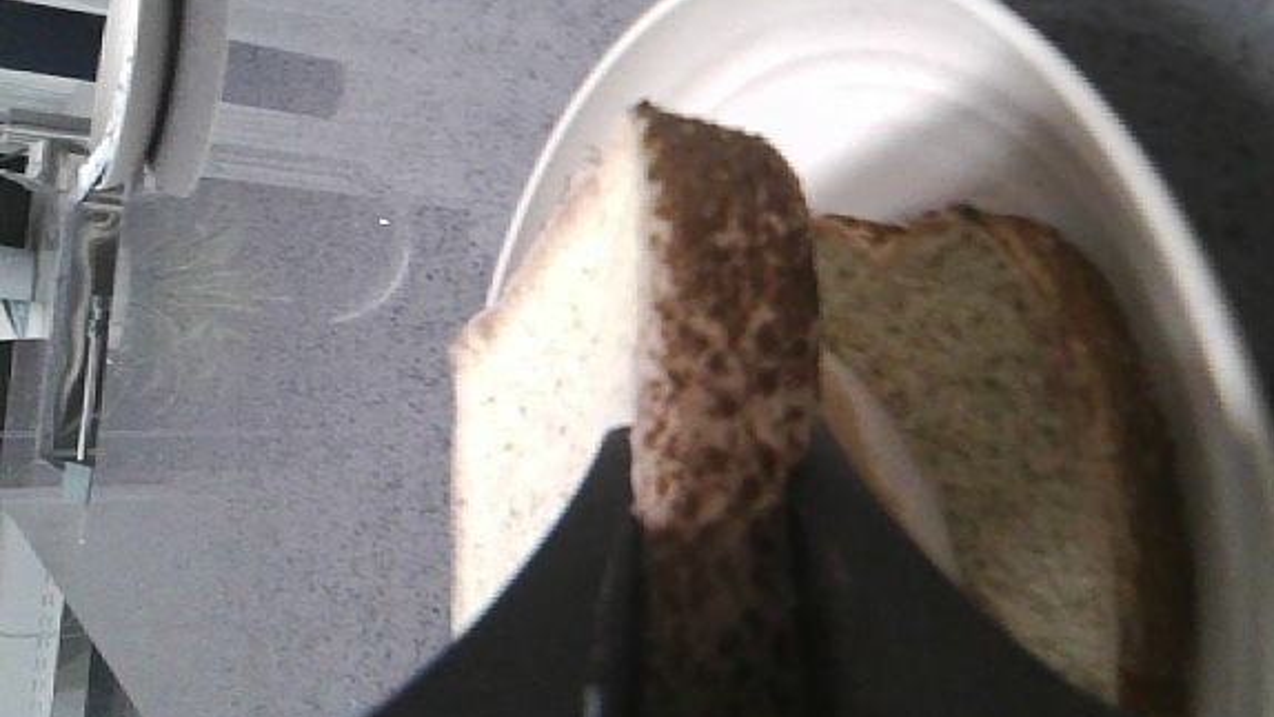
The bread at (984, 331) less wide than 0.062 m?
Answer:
Yes.
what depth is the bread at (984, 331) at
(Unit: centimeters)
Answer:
13.9 cm.
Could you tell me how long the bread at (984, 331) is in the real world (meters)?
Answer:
0.065 m.
